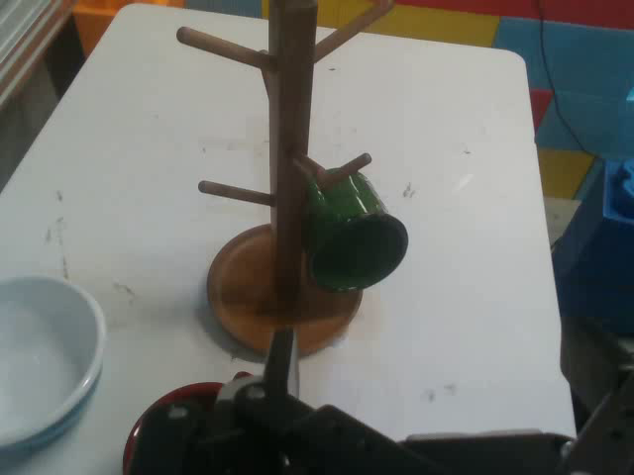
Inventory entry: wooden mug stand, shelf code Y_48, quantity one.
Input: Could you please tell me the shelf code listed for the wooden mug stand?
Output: Y_48
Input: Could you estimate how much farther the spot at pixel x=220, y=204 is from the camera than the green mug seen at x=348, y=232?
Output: Around 172 millimetres, I think.
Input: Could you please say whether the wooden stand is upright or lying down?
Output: It is upright.
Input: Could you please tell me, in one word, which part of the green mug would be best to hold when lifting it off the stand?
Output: Handle
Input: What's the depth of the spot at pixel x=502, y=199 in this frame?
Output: Maybe 690 millimetres.
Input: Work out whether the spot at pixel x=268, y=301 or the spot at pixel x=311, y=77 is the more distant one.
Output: Looks like the spot at pixel x=268, y=301.
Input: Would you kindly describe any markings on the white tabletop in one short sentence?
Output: The tabletop has scattered dark scuffs and smudges.
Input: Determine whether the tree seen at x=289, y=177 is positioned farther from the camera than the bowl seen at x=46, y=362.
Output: no
